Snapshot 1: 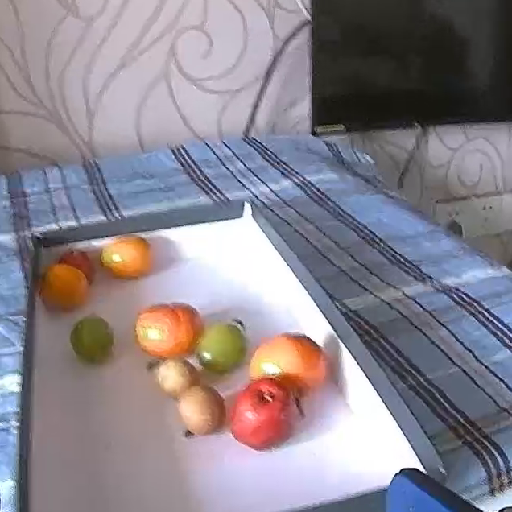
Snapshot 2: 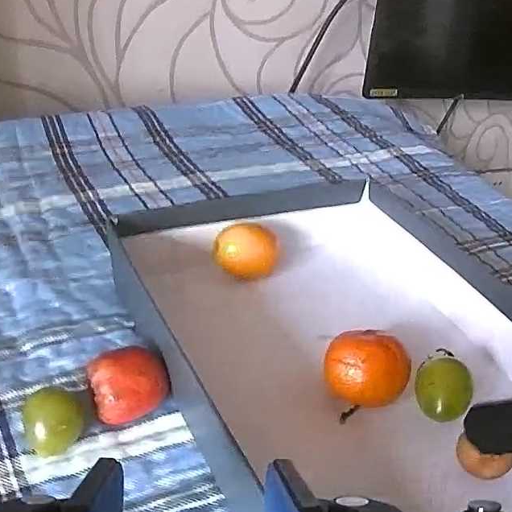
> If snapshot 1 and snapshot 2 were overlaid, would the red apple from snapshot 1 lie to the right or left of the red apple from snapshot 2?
Right
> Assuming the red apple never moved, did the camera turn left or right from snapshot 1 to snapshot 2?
Right
